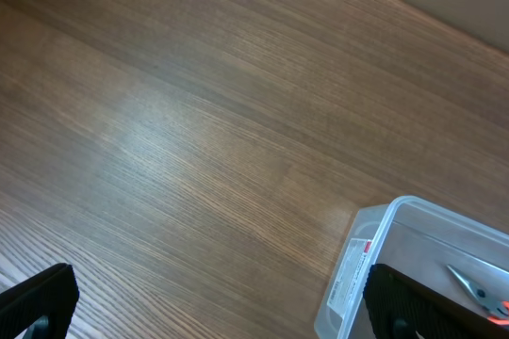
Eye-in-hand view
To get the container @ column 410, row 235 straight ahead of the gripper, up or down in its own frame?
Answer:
down
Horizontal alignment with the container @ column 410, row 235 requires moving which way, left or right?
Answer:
right
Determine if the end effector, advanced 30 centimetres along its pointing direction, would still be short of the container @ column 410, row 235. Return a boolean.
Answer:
false
